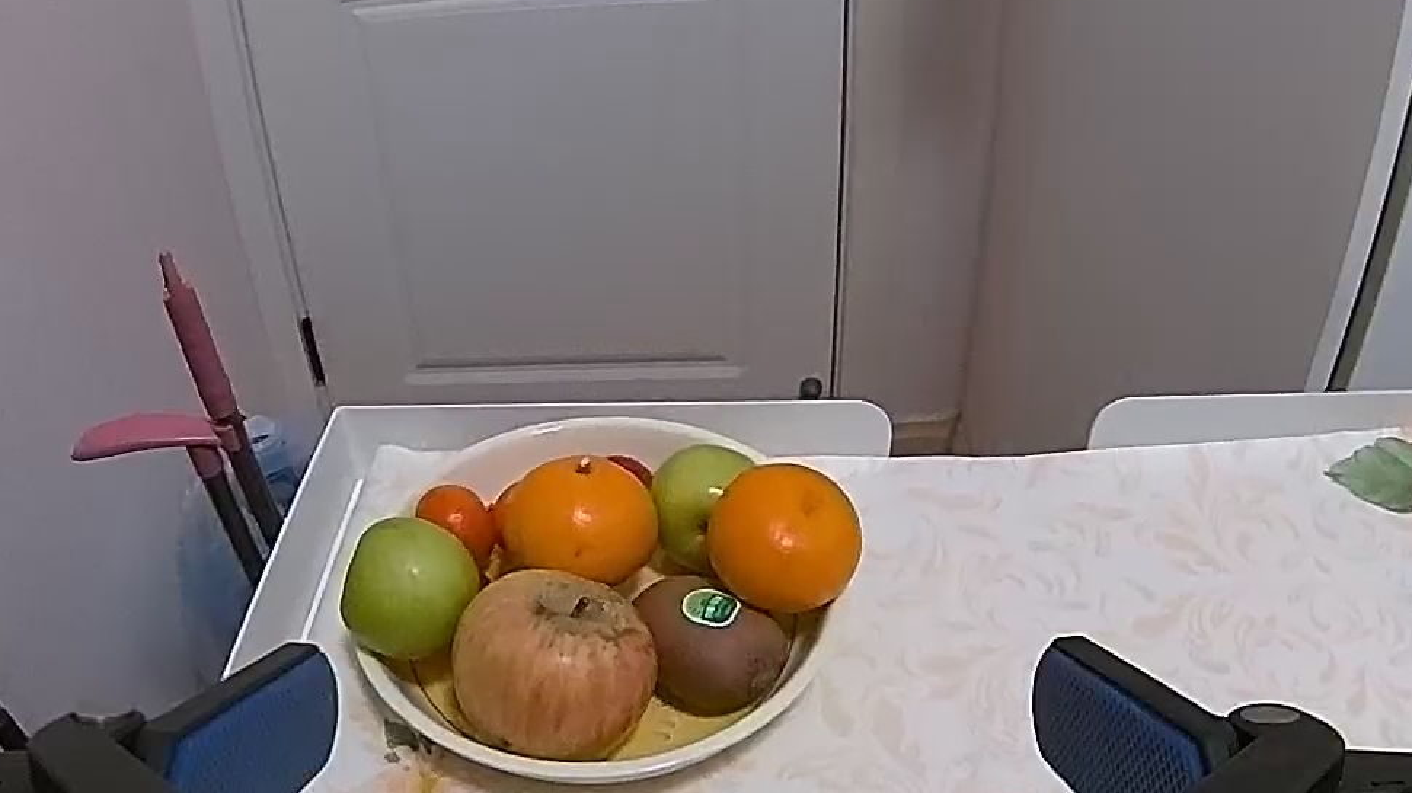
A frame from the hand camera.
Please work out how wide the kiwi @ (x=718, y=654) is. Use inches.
2.3 in
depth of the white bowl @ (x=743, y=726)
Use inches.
14.4 in
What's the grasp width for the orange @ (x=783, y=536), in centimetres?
5.8 cm
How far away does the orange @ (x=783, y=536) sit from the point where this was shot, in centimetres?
39.7 cm
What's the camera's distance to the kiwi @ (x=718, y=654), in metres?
0.390 m
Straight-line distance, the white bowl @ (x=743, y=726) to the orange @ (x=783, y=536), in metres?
0.073 m
